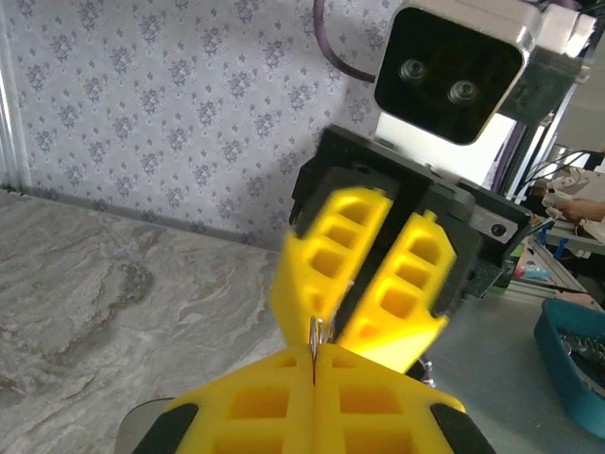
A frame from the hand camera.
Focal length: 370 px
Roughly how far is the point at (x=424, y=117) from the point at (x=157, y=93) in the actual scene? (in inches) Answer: Roughly 27.7 in in a straight line.
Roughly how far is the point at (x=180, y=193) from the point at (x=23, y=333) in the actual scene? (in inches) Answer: Roughly 16.2 in in a straight line.
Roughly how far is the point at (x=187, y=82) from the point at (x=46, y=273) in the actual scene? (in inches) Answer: Roughly 16.2 in in a straight line.
